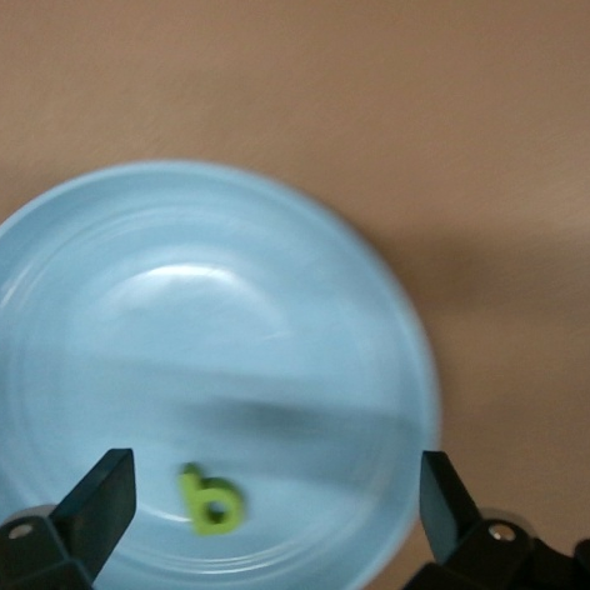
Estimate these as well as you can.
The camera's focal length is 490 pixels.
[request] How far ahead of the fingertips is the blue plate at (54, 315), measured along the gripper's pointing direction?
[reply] Around 45mm forward.
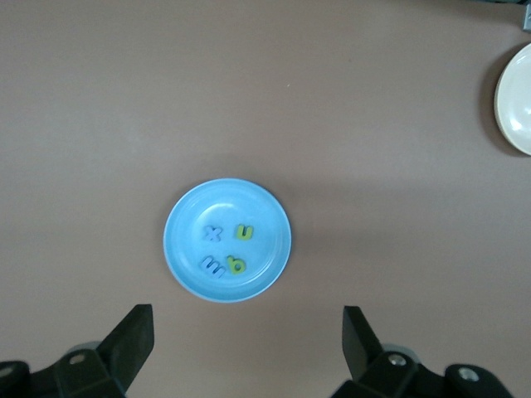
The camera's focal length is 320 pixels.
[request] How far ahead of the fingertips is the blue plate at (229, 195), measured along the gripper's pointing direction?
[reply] Around 358mm forward.
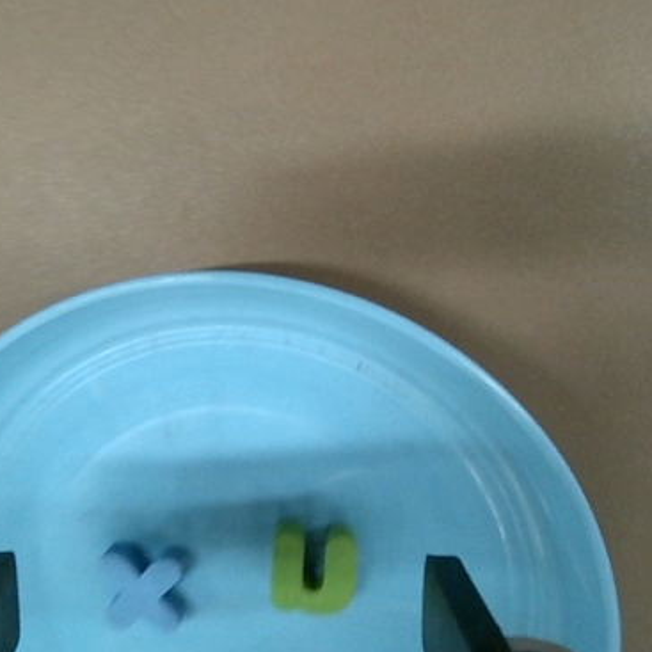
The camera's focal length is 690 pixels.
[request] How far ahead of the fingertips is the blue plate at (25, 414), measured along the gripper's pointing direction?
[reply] Around 34mm forward.
